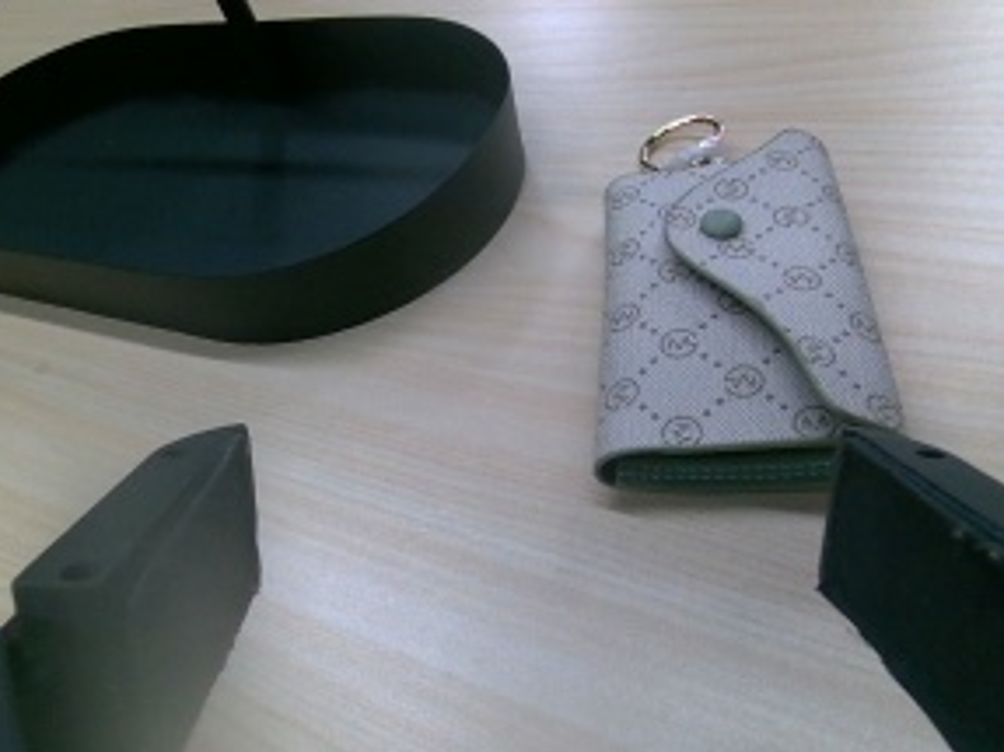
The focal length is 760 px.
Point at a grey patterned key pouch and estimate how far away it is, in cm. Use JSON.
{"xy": [743, 348], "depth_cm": 17.3}
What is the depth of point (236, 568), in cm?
9.1
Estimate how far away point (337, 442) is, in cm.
21.4
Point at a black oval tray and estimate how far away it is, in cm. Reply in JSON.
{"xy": [229, 183], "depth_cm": 31.3}
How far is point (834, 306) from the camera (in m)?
0.170
